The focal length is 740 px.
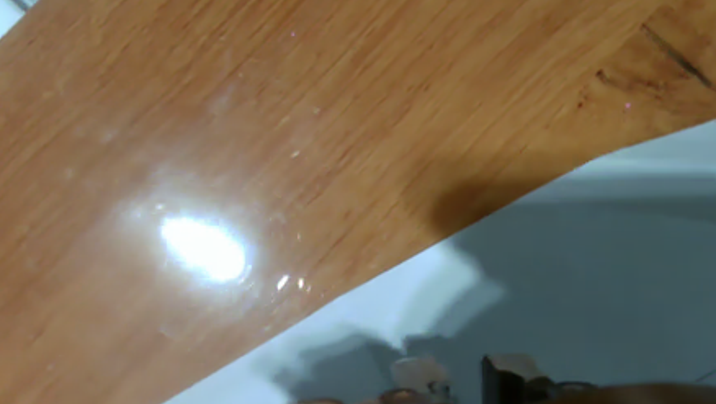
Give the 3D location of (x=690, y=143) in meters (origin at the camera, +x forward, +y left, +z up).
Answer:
(0.257, -0.113, 0.020)

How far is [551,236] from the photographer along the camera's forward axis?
26.2cm

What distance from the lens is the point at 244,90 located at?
0.265 m

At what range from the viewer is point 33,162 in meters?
0.260

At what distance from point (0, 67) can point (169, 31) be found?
61 mm

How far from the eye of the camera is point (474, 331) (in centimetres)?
26.3

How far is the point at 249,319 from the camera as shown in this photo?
0.263 metres

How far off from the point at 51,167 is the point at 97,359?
0.070 metres

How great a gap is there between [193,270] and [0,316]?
2.73 inches

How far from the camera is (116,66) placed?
26.3 centimetres

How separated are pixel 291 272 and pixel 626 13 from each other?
0.501 feet

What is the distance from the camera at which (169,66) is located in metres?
0.264

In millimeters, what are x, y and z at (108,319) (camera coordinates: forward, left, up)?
(260, 89, -42)

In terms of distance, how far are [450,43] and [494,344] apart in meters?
0.109

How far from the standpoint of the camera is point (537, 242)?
26.2cm

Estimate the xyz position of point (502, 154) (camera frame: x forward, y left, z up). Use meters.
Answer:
(0.269, -0.052, 0.017)

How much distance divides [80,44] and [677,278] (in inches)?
8.84

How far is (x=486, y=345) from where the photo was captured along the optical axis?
0.263 metres
